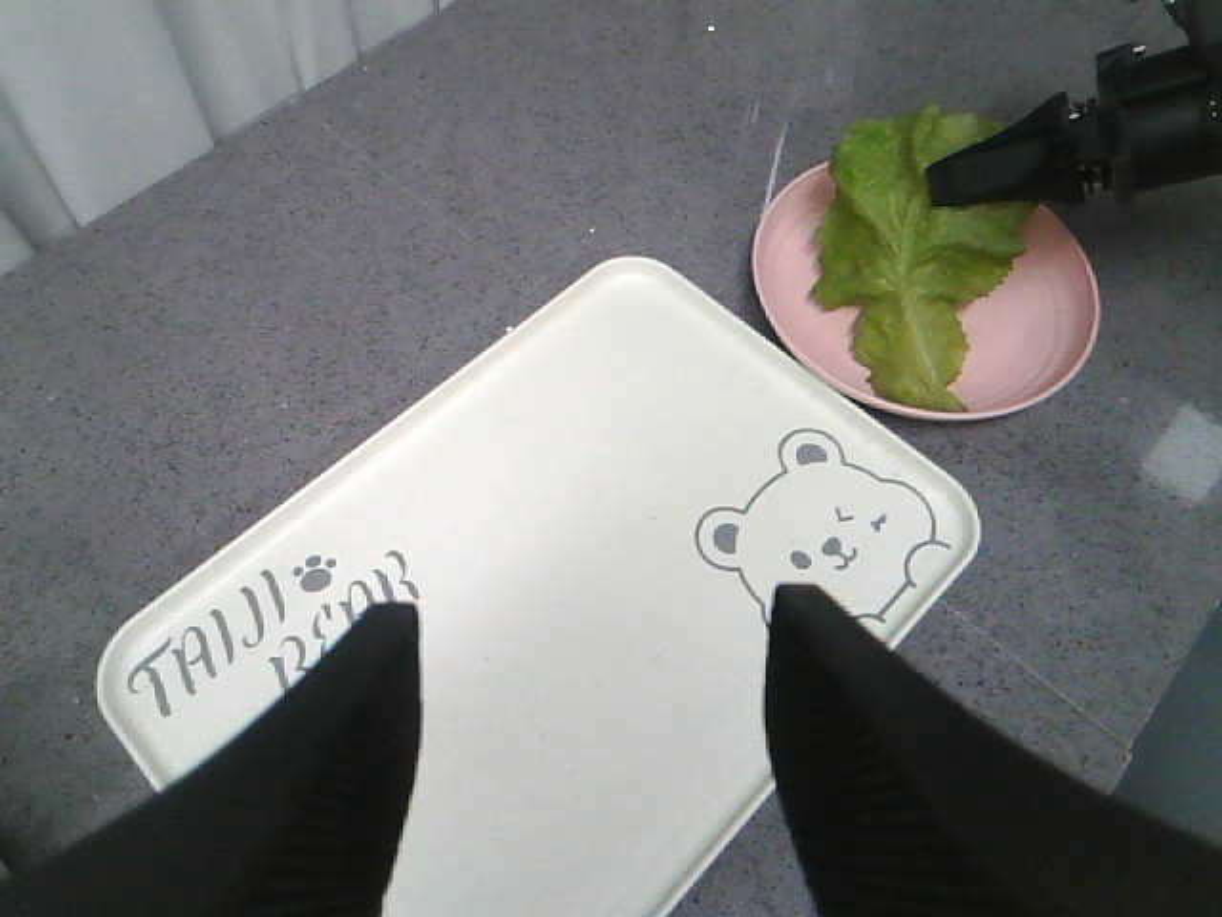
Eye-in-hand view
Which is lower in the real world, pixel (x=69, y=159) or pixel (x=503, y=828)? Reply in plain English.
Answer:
Of pixel (x=69, y=159) and pixel (x=503, y=828), pixel (x=503, y=828) is lower.
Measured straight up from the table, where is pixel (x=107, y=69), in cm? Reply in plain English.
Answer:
Relative to the table, the height of pixel (x=107, y=69) is 9 centimetres.
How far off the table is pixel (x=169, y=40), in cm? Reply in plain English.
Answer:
Relative to the table, the height of pixel (x=169, y=40) is 9 centimetres.
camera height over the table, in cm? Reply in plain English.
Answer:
The camera is 45 centimetres above the table.
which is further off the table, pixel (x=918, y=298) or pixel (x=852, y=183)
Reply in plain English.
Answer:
Of pixel (x=918, y=298) and pixel (x=852, y=183), pixel (x=852, y=183) is higher.
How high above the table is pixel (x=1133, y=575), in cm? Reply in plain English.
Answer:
Relative to the table, the height of pixel (x=1133, y=575) is 0 centimetres.
